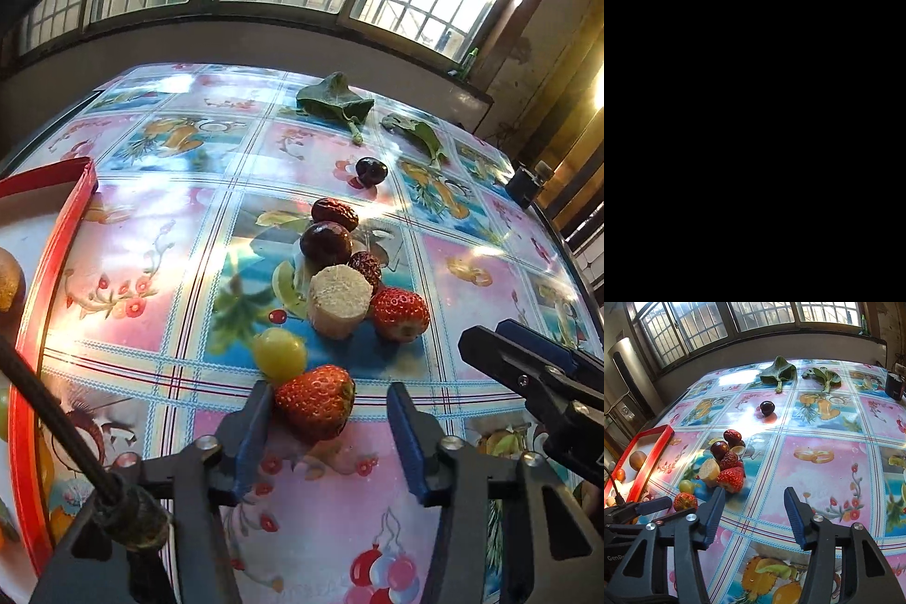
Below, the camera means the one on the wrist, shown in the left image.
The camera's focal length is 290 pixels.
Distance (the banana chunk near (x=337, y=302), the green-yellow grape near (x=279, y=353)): 0.037 m
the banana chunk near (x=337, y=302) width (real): 0.029 m
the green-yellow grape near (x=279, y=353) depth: 0.118 m
